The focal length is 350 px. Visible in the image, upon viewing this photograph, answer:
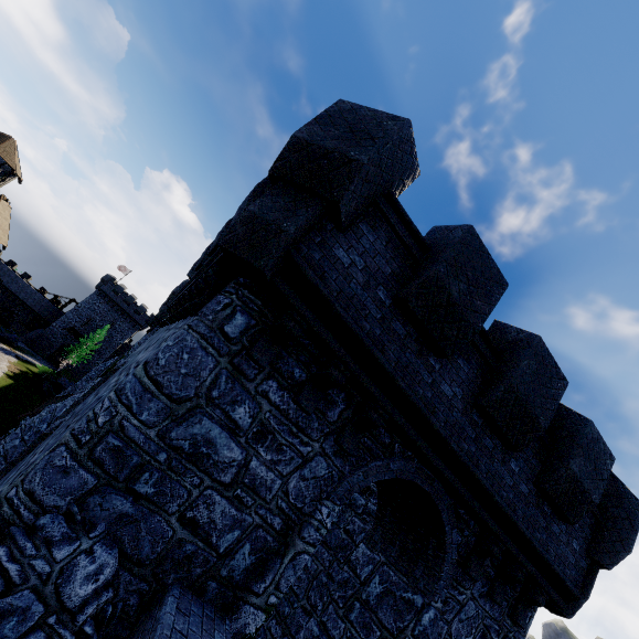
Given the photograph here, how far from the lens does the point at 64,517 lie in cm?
396

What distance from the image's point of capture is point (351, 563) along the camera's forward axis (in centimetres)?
789

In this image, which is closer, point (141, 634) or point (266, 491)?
point (141, 634)

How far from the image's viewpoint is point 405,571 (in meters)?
6.93

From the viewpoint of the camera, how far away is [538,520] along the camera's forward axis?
7045 mm

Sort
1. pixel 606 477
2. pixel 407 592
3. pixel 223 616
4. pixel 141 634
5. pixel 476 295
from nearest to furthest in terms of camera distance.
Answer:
pixel 141 634 → pixel 223 616 → pixel 476 295 → pixel 407 592 → pixel 606 477

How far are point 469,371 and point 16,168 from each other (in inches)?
1867

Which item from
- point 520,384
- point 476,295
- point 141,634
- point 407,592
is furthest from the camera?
point 407,592

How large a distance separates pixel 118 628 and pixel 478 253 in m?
7.05

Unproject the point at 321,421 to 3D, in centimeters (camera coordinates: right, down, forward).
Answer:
(4, 158, 546)

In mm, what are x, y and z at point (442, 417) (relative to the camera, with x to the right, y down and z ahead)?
(2098, 1680, 5958)

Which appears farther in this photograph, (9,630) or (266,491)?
(266,491)

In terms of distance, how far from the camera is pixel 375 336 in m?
5.40

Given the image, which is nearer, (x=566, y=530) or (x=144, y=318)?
(x=566, y=530)

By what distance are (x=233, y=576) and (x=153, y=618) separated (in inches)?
45.0

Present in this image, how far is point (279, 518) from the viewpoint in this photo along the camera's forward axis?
16.7ft

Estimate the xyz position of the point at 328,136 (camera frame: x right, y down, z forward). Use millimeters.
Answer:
(133, -2657, 5170)

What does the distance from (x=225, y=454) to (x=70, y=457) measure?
1749 mm

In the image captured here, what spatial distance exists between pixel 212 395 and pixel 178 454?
0.82 m

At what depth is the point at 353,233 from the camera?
5297 mm

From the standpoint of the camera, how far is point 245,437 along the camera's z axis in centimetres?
492

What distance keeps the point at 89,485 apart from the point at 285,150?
198 inches

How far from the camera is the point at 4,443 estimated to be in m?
10.4
